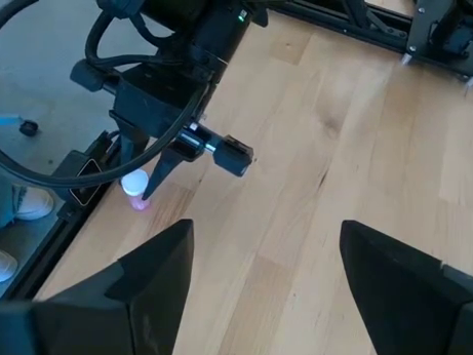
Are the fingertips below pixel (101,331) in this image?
no
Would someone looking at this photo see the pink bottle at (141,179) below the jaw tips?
no
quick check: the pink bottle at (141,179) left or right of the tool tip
left
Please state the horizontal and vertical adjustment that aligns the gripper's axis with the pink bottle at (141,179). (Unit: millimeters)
left: 107mm, down: 60mm
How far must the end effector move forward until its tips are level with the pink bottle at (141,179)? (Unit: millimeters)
around 221mm
